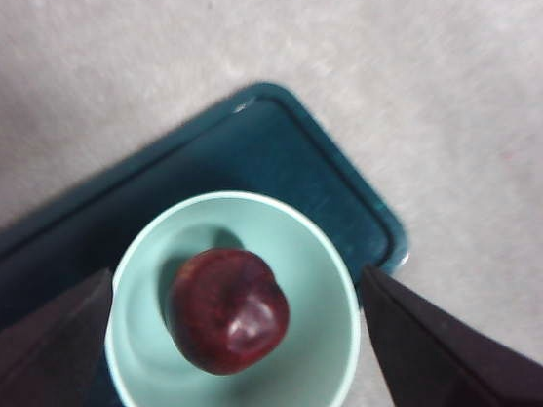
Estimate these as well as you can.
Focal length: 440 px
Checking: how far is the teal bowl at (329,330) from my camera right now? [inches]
9.1

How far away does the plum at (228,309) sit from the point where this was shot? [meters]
0.211

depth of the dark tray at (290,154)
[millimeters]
311

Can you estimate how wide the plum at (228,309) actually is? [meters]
0.058

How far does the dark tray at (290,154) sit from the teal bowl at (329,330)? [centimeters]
12.4

